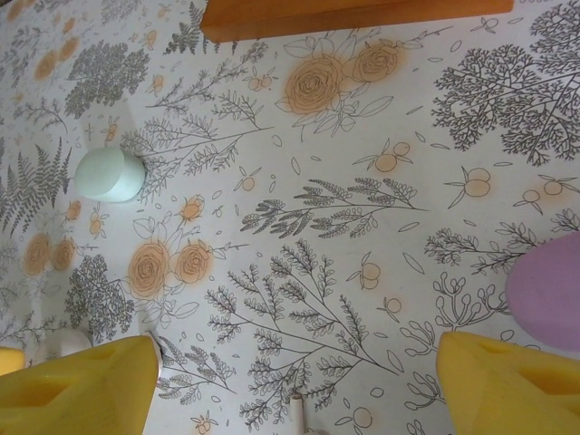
Query: Calculate the distance from the spot at pixel [229, 199] to the spot at pixel [74, 101]. Measure in m.
Result: 0.248 metres
Query: distance from camera to the spot at pixel [190, 190]? Measure in m.
Result: 0.256 metres
Query: Depth reading at the spot at pixel [229, 199]? Measure in m.
Result: 0.238 metres
Query: Depth estimate for the spot at pixel [403, 241], please. Measure in m.
Result: 0.180 metres
Query: how far the spot at pixel [560, 294] from the spot at pixel [509, 257]
Measure in m.
Result: 0.034 metres
